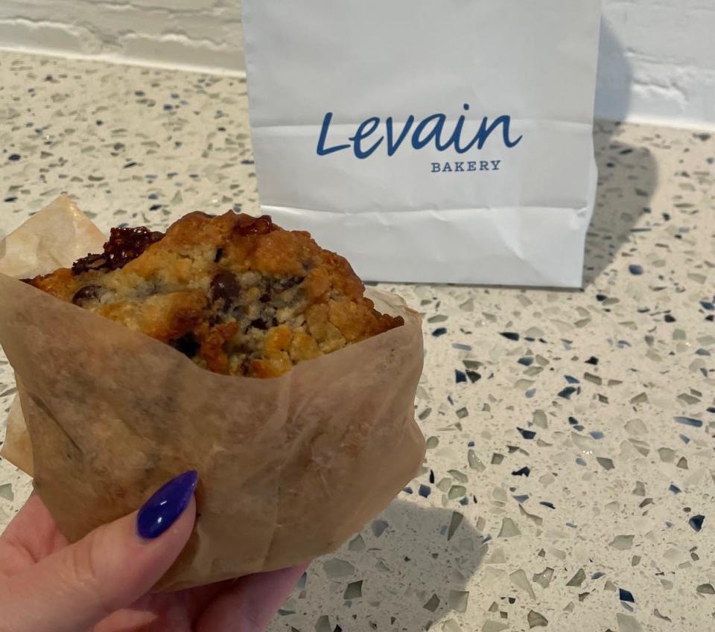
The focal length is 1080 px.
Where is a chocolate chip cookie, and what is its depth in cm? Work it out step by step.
Pixel: (226, 292)
Edges: (26, 280), (401, 318)
Span in pixels = √((401 - 26)² + (318 - 280)²) = 377 px
Physical span ≈ 9.6 cm
Depth = focal length · physical span / span in pixels = 1080 · 9.6 / 377 = 27.5 cm
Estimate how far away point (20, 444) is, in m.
0.311
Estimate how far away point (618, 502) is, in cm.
36.5
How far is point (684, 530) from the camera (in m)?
0.356
